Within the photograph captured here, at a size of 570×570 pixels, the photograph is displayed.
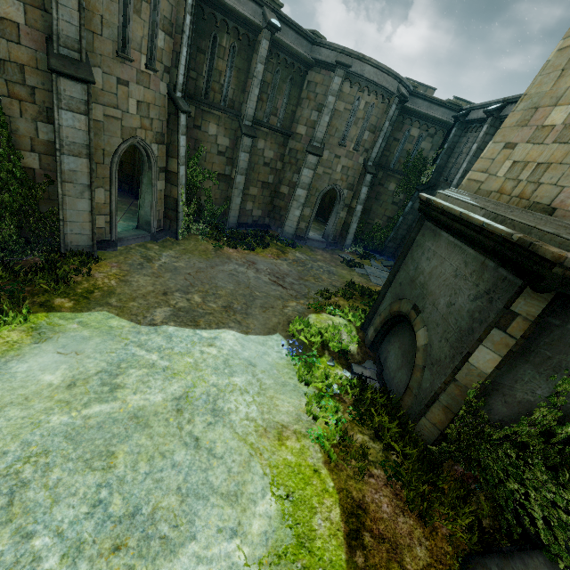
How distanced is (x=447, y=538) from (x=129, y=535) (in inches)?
196

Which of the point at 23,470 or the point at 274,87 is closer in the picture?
the point at 23,470

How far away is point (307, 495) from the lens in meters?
4.85

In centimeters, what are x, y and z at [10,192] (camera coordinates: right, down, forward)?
(-801, -269, 830)

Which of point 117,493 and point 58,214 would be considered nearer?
point 117,493

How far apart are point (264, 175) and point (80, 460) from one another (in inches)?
627

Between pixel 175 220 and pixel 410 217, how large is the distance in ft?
51.3

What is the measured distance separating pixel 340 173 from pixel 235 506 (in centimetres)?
1755

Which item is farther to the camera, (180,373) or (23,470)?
(180,373)

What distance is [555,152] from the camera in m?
5.44

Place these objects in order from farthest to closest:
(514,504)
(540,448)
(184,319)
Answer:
(184,319)
(540,448)
(514,504)

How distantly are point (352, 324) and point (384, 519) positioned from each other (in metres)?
6.26

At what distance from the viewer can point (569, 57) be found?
5.95 m

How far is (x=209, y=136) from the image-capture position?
1402 cm

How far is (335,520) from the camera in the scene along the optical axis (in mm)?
4645

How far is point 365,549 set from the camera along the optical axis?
4.41 m

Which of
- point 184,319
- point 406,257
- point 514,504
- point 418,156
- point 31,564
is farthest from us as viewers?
point 418,156

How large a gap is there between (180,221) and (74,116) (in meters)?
5.53

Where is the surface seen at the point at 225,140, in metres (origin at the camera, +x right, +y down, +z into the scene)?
(-3.04, -7.43, 14.63)

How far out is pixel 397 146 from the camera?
1908 cm

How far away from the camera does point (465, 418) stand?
5531mm

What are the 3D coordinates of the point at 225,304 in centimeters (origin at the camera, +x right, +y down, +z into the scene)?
(-203, 66, 978)

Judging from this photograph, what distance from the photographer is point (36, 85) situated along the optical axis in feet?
25.8
